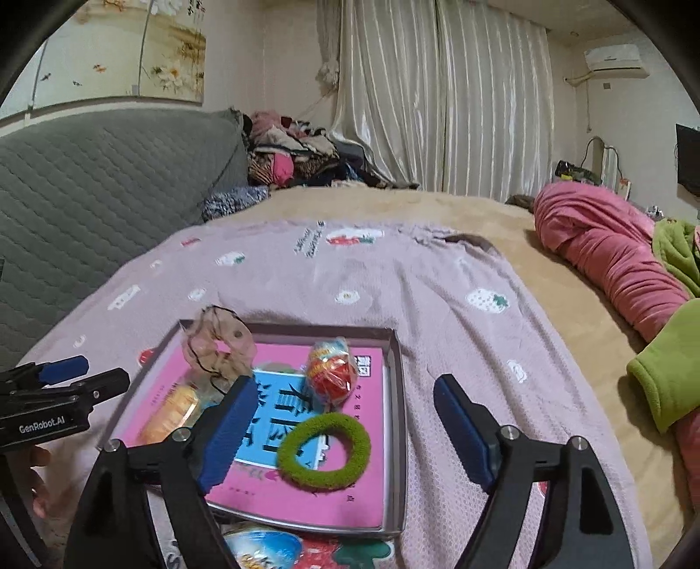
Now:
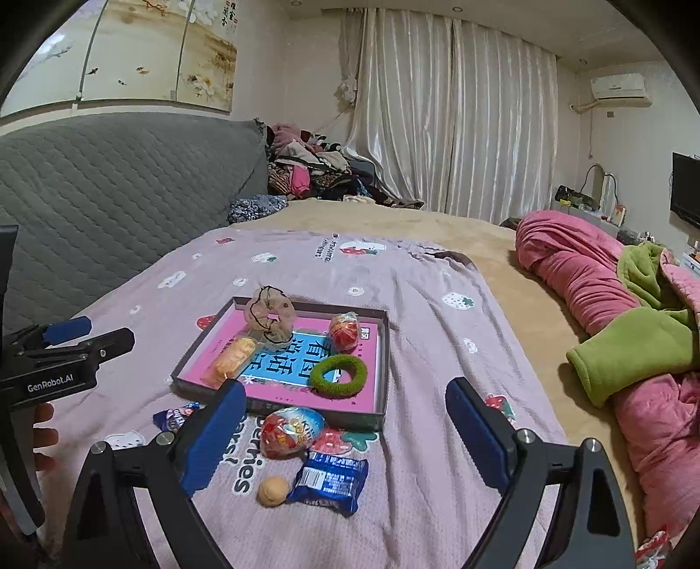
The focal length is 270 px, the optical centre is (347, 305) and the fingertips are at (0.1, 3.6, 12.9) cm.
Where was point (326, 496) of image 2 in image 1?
out of view
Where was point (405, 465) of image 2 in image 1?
out of view
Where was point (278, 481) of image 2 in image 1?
out of view
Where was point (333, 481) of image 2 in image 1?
out of view
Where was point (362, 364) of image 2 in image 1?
[360, 431]
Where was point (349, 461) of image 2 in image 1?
out of view
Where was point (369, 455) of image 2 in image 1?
out of view
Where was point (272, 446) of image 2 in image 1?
out of view
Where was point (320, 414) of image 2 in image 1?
[294, 536]
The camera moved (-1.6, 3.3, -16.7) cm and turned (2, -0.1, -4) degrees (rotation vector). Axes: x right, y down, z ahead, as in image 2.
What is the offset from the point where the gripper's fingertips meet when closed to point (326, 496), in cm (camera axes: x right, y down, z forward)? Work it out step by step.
Match in image 1: out of view, so can't triangulate
Depth ≈ 20.6 cm
Right of the camera ≈ -2.0 cm
Down from the camera ≈ 17.8 cm
From the fingertips = (right, down, depth) − fingertips = (-2.0, 17.8, 20.6) − (0.1, 3.6, 12.9) = (-2.1, 14.2, 7.7) cm
Is that point where the fingertips would close? no
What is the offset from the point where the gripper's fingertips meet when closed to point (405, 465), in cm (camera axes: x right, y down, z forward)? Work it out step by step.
Match in image 1: out of view, so can't triangulate
Depth ≈ 25.4 cm
Right of the camera ≈ 6.4 cm
Down from the camera ≈ 17.6 cm
From the fingertips = (right, down, depth) − fingertips = (6.4, 17.6, 25.4) − (0.1, 3.6, 12.9) = (6.3, 14.0, 12.5) cm
Is that point where the fingertips would close? no
